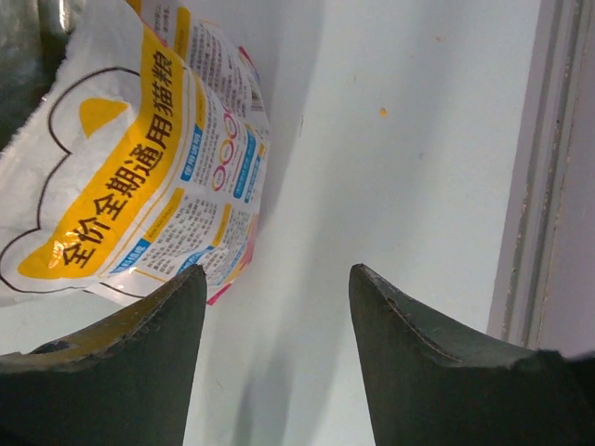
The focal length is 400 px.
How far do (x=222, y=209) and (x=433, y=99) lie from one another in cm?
30.8

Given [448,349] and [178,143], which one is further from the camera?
[178,143]

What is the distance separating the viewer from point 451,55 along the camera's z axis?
1.539ft

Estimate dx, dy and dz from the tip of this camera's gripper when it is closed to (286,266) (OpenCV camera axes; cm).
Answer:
(-0.4, 3.1, 30.7)

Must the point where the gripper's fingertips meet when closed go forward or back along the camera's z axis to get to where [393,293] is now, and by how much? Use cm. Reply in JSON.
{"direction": "back", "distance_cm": 3.7}

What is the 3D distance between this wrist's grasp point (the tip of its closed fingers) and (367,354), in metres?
0.05

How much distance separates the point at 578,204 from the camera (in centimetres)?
46.7

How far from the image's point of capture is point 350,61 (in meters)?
0.47

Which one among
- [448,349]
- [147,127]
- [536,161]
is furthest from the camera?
[536,161]

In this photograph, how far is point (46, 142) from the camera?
16.9cm

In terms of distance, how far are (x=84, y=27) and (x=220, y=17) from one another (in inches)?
14.11

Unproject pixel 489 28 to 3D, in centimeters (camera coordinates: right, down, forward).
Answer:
(22.1, -22.5, 47.1)

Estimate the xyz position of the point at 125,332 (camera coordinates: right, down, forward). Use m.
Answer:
(-0.036, 0.023, 0.082)

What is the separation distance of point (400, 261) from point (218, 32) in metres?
0.30

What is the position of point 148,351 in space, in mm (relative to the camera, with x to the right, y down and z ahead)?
(-32, 27, 84)

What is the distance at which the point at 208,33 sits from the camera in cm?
28.5

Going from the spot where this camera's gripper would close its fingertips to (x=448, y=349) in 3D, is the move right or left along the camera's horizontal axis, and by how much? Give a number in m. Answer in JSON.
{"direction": "right", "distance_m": 0.035}

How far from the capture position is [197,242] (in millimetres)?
274

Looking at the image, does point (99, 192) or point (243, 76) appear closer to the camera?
point (99, 192)

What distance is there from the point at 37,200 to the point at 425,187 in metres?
0.39

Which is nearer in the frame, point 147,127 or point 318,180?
point 147,127

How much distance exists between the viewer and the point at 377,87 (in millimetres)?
467

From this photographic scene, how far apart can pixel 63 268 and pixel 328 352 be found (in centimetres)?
31.1

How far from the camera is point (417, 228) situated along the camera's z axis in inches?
18.06

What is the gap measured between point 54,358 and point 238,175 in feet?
0.77

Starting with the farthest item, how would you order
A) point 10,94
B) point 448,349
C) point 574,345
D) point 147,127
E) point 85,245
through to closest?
point 574,345 → point 10,94 → point 85,245 → point 147,127 → point 448,349

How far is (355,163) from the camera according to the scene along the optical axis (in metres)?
0.46
